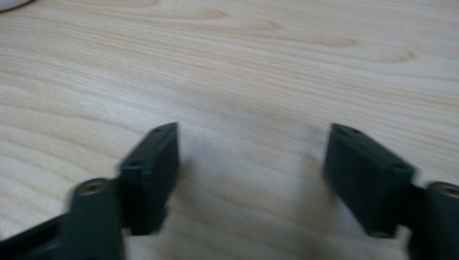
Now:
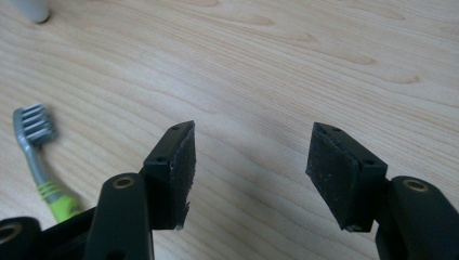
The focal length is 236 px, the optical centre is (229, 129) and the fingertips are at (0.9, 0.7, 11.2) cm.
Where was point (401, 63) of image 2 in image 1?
[387, 39]
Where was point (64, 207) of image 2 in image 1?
out of view
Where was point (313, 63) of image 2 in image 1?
[281, 53]
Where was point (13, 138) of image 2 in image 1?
out of view
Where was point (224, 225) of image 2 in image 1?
out of view
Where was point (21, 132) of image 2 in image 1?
out of view
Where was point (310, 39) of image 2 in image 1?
[273, 27]
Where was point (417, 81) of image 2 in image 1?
[412, 58]
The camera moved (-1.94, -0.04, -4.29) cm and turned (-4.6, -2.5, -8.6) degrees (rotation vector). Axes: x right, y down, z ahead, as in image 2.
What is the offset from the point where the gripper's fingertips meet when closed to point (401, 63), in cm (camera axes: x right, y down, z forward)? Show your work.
Same point in image 1: (387, 39)
Lens distortion: small
Without the rotation = (387, 39) rotated by (4.6, 2.5, 8.6) degrees = (422, 41)
Parallax in y = 41 - 63 = -22 px
Pixels from centre = 41 - 129 = -88 px
Depth = (focal length * move down - pixels from centre * move ahead) / parallax = (236 * (-0.04) - (-88) * (-4.29)) / (-22) = (-9.44 - 377.52) / (-22) = -386.96 / (-22) = 17.6 cm
Right of the camera ~ 13.0 cm
Down from the camera ~ -5.0 cm
From the fingertips = (right, down, depth) - fingertips = (13.0, -5.0, 17.6) - (0.9, 0.7, 11.2) = (12.1, -5.7, 6.4) cm
Would the fingertips close on that exact spot? no
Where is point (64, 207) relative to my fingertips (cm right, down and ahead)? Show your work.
Same point in image 1: out of view, so can't triangulate
Estimated depth ~ 12.4 cm
Right of the camera = (x - centre x) * depth / focal length = (64 - 229) * 12.4 / 236 = -8.7 cm
Down from the camera = (y - centre y) * depth / focal length = (207 - 129) * 12.4 / 236 = 4.1 cm
From the fingertips = (right, down, depth) - fingertips = (-8.7, 4.1, 12.4) - (0.9, 0.7, 11.2) = (-9.6, 3.4, 1.2) cm
Would the fingertips close on that exact spot? no
